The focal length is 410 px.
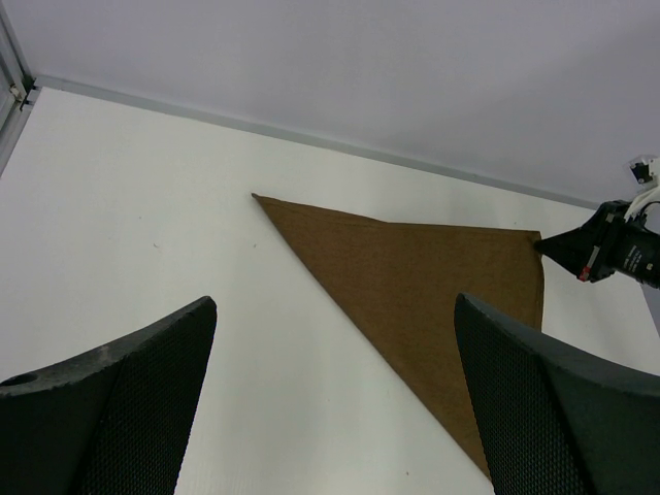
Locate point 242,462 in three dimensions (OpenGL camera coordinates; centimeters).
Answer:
(-10.5, -24.1, -45.4)

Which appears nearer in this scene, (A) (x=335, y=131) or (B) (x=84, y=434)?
(B) (x=84, y=434)

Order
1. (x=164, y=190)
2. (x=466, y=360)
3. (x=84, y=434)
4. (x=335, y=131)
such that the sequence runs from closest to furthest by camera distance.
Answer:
(x=84, y=434)
(x=466, y=360)
(x=164, y=190)
(x=335, y=131)

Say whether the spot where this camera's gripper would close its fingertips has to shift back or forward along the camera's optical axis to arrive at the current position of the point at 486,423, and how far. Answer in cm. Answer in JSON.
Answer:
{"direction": "back", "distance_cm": 3.3}

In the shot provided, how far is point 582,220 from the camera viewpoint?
0.85 meters

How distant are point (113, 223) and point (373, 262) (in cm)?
36.8

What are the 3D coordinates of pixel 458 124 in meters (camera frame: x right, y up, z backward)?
(0.211, 0.215, -0.692)

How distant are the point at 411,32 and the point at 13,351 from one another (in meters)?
0.61

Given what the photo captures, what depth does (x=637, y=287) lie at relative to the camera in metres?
0.82

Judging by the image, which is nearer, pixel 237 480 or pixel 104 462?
pixel 104 462

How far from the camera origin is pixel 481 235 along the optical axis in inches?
28.57

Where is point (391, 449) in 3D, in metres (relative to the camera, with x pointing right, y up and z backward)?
(0.071, -0.255, -0.514)

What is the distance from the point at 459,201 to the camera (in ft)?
2.46

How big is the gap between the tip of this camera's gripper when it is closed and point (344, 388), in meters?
0.41

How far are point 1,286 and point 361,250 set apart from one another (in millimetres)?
458

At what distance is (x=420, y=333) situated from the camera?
598 millimetres

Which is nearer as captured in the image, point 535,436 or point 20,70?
point 535,436

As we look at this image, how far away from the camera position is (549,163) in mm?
785

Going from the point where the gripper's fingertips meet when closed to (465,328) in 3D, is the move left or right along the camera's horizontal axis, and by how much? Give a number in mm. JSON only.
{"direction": "right", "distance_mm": 45}

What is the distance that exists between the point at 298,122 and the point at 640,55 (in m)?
0.52

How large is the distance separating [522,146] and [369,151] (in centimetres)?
28.3

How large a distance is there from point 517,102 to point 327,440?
1.915 ft

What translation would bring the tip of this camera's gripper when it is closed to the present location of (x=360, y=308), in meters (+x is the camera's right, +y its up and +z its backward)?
(0.037, -0.067, -0.436)

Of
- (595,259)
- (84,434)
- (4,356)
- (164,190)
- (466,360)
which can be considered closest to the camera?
(84,434)

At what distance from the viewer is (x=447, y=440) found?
54.3 centimetres

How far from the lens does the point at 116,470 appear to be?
82 millimetres

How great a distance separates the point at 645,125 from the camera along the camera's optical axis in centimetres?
69.9
